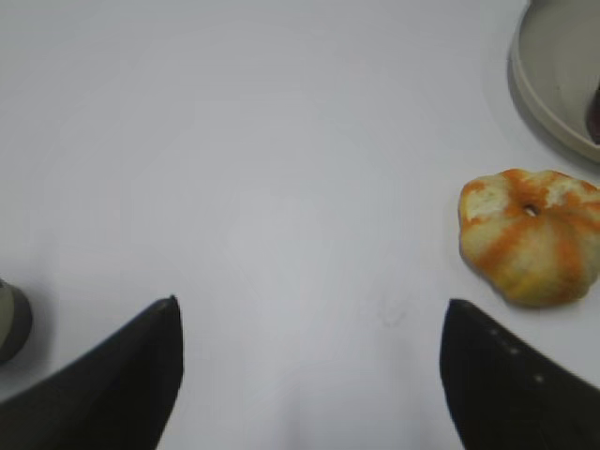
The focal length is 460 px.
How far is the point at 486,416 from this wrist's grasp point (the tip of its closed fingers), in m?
0.04

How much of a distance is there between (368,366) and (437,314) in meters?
0.06

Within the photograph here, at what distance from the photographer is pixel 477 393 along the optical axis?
9.7 cm

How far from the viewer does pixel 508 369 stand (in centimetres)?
8.5

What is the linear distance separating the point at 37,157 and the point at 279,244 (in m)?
0.21

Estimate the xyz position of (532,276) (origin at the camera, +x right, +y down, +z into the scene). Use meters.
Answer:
(0.143, 0.041, 0.286)

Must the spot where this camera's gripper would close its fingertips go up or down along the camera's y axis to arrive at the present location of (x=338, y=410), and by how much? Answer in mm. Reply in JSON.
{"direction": "down", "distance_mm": 96}

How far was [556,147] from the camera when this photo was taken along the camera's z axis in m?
0.36

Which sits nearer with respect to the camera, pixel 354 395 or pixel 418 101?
pixel 354 395

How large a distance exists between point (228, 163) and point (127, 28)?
17.6 cm

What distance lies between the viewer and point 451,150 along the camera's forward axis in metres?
0.36

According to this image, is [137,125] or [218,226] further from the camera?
[137,125]

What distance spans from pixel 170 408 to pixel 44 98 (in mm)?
374

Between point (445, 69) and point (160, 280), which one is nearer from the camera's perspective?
point (160, 280)

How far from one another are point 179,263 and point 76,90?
0.623ft

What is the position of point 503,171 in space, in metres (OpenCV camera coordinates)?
(0.155, -0.029, 0.353)

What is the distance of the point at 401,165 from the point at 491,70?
4.70 inches

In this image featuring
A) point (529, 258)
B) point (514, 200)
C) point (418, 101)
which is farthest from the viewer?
point (418, 101)

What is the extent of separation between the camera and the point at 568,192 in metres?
0.32

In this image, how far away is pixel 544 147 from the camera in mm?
360

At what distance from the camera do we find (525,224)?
0.966 feet

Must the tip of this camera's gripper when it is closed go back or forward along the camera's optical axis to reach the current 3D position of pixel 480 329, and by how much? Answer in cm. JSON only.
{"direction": "back", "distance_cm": 2.2}

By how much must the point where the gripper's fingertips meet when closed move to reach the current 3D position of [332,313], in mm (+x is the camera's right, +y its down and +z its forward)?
(20, 40, 198)

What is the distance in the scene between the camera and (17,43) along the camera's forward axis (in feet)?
1.40

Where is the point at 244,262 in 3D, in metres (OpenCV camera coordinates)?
(-0.041, 0.039, 0.336)

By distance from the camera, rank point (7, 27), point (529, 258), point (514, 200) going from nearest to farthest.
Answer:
point (529, 258) → point (514, 200) → point (7, 27)

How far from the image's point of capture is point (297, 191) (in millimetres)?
356
